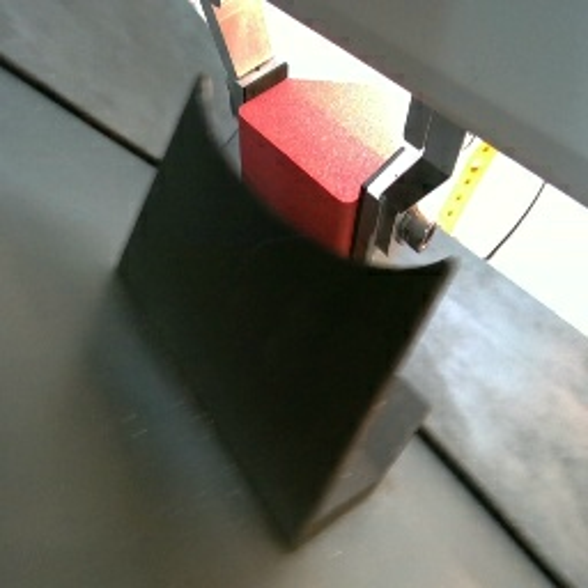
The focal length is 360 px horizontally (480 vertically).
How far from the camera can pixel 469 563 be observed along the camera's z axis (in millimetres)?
174

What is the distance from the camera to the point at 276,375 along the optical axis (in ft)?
0.367

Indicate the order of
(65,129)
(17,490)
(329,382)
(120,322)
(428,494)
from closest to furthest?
(17,490) < (329,382) < (120,322) < (428,494) < (65,129)

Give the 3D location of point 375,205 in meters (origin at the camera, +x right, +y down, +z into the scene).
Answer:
(0.026, -0.020, 0.104)

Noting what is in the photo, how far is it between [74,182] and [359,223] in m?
0.182

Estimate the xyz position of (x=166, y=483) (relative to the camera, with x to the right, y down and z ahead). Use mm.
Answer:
(-30, 35, 90)

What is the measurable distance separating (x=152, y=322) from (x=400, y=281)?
0.099 meters

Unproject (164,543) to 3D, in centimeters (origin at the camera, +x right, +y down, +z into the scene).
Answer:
(-2.7, 4.0, 7.8)

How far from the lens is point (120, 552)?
0.229 feet

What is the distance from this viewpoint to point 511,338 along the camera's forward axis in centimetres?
34.7

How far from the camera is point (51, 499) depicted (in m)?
0.069

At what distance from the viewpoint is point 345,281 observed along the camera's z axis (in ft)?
0.339

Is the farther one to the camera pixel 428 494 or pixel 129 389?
pixel 428 494

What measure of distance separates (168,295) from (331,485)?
0.083 meters

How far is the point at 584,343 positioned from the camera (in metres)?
0.349

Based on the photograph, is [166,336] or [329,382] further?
[166,336]

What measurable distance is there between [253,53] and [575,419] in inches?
13.40

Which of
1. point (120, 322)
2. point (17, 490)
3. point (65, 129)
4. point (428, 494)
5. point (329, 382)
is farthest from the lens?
point (65, 129)

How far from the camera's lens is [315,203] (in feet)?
0.376

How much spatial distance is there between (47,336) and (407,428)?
153mm

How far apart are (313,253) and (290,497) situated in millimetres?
54

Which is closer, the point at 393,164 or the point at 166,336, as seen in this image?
the point at 393,164

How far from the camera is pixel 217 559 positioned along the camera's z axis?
8.3 cm
